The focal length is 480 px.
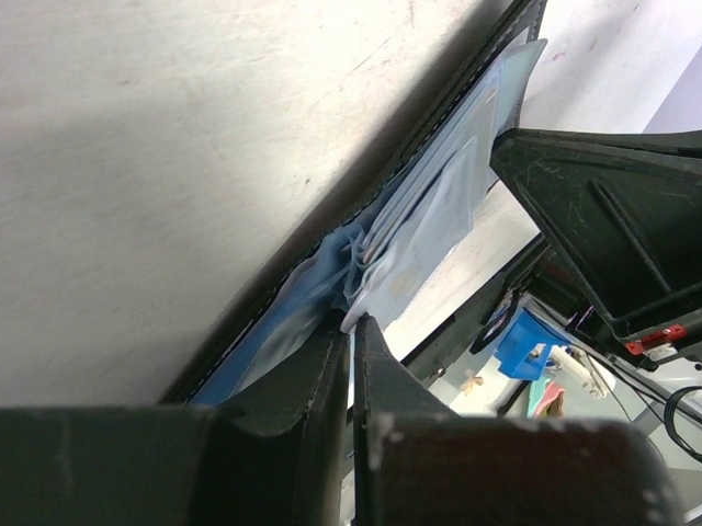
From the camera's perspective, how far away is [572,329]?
19.11 inches

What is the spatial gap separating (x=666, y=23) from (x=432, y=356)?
0.944ft

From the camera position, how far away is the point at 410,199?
133 millimetres

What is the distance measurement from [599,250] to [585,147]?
0.134ft

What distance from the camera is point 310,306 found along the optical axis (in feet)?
0.406

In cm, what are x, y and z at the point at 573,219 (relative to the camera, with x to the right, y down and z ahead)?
(8.2, -1.6, 17.2)

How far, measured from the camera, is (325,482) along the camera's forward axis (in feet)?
0.280

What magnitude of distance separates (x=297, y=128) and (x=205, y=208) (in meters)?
0.023

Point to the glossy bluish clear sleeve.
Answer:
(421, 231)

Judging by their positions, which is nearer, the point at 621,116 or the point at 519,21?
the point at 519,21

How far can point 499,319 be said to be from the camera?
53.7 cm

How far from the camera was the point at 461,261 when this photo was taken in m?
0.266

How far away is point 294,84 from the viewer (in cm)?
8.4

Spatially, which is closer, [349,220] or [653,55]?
[349,220]

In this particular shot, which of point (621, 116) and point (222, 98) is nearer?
point (222, 98)

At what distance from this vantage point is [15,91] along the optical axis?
0.053 meters

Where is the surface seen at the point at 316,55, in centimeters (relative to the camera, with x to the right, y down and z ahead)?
(-0.6, -3.6, 8.3)

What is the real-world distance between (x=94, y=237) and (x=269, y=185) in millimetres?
34
